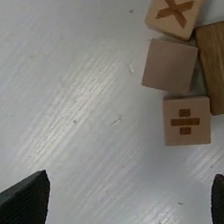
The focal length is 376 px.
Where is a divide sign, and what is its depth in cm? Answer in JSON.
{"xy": [187, 119], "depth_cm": 24.1}
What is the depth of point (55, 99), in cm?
27.5
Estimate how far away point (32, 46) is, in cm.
26.9
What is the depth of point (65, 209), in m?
0.289
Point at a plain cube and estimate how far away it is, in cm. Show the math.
Position in the image: (169, 65)
Endpoints: (145, 60), (193, 72)
Size in pixels = sqrt((193 - 145)**2 + (72 - 60)**2) = 49 px
True size ~ 3.1 cm
Distance = focal length * true size / size in pixels = 376 * 3.1 / 49 = 23.8 cm
